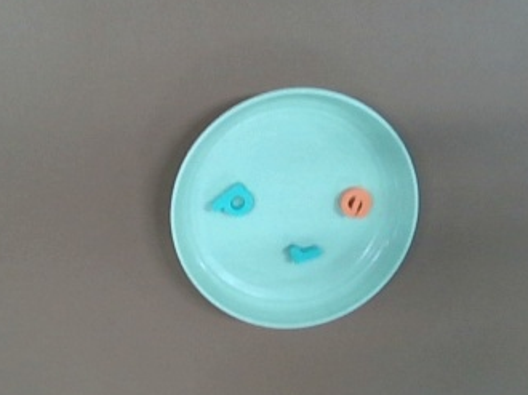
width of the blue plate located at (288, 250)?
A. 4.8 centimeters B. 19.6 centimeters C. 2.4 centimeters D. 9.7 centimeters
B.
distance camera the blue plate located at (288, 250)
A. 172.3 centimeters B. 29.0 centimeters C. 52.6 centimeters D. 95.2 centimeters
C.
